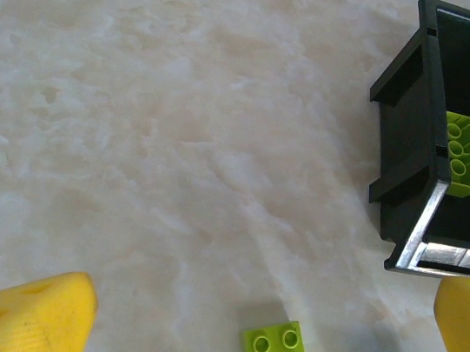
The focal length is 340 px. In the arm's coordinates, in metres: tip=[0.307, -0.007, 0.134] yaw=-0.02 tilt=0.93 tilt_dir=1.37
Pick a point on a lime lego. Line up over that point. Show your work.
Lime lego: pixel (274, 351)
Spot straight below the gripper: (215, 313)
Gap right in the image ≈ 0.030 m
Gap up in the image ≈ -0.019 m
Image right, in the arm's axes = (cos(yaw), sin(yaw)) = (cos(-0.02), sin(-0.02)) = (1.000, -0.020)
Image up, in the arm's axes = (-sin(yaw), cos(yaw)) = (0.020, 1.000)
Move = gap right · image right + gap up · image up = 0.030 · (1.000, -0.020) + (-0.019) · (0.020, 1.000) = (0.030, -0.020) m
Goal = tip + move = (0.307, -0.007) + (0.030, -0.020) = (0.337, -0.027) m
Length of the move = √(0.030² + (-0.020)²) = 0.036 m
Lined up already (within 0.02 m)? 0.036 ≥ 0.02, so no
